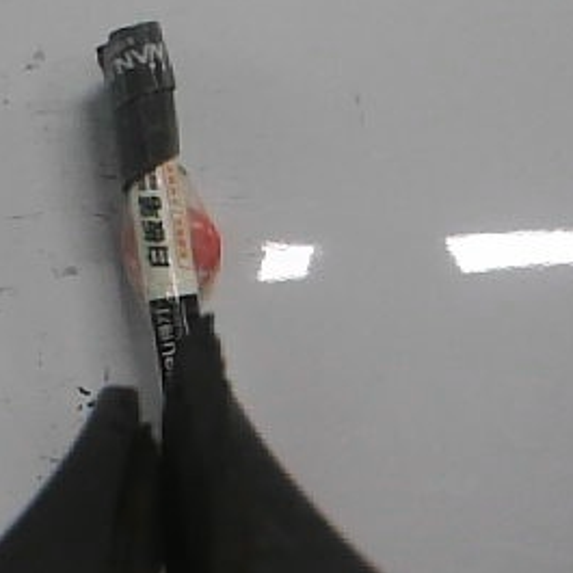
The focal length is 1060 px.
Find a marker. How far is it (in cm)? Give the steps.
Pixel: (171, 234)
Opposite edges: (112, 33), (193, 325)
Apparent size = √((193 - 112)² + (325 - 33)²) = 303 px
Physical size ≈ 8.8 cm
Depth = focal length · physical size / apparent size = 1060 · 8.8 / 303 = 30.8 cm
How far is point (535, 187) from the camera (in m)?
0.329
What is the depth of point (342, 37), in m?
0.335
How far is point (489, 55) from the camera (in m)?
0.333
